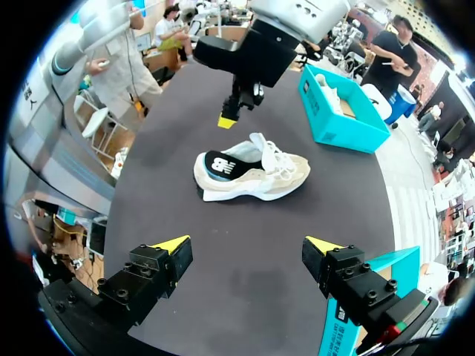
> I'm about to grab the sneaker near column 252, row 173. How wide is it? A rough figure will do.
15cm
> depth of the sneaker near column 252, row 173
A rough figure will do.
30cm
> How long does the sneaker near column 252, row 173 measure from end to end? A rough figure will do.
24cm
